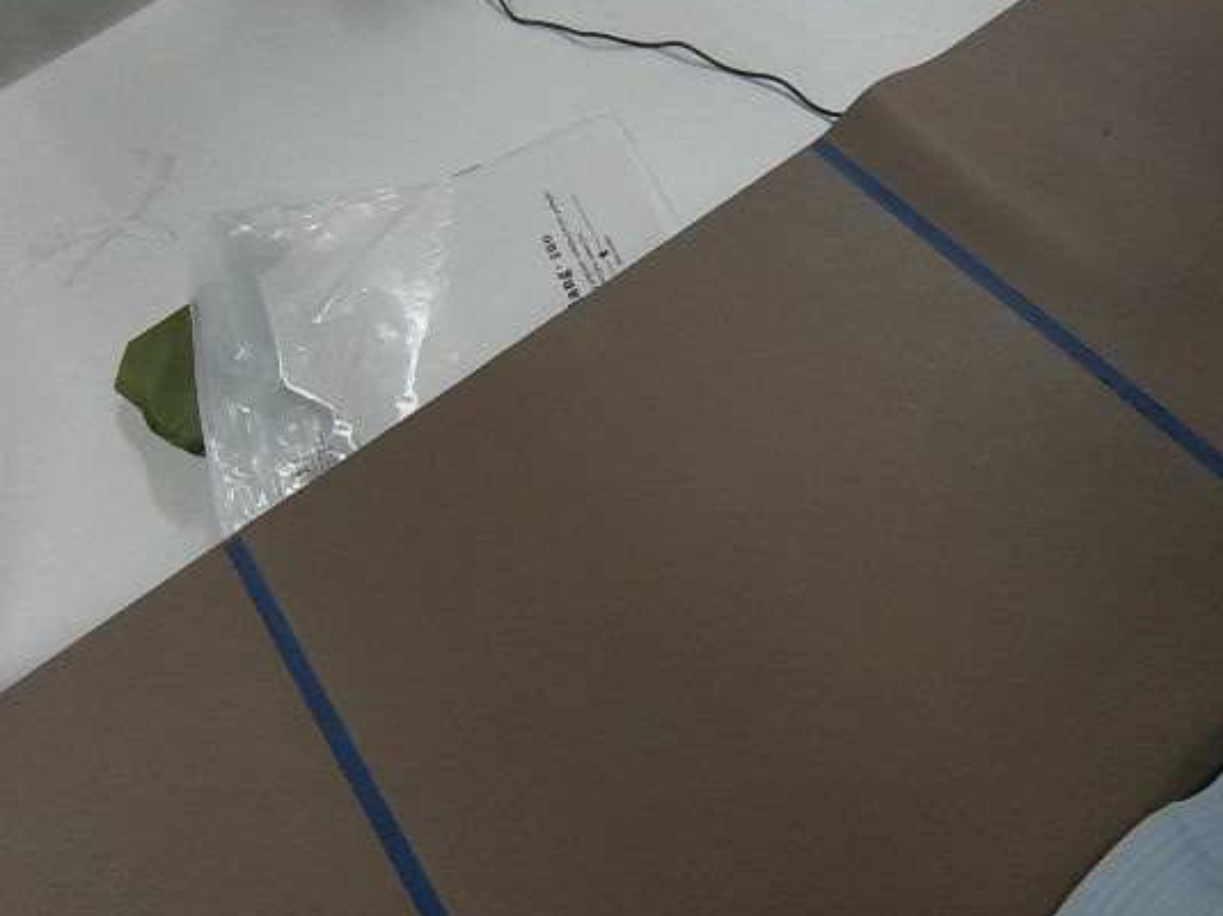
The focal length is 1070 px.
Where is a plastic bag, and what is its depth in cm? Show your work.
Position in the image: (317, 294)
Opposite edges: (198, 368), (419, 351)
Size in pixels = √((419 − 198)² + (368 − 351)²) = 222 px
Actual size ≈ 14.2 cm
Depth = focal length × actual size ÷ size in pixels = 1070 × 14.2 ÷ 222 = 68.4 cm
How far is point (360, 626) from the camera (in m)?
0.527
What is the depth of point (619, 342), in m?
0.587
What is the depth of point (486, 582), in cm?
52.8
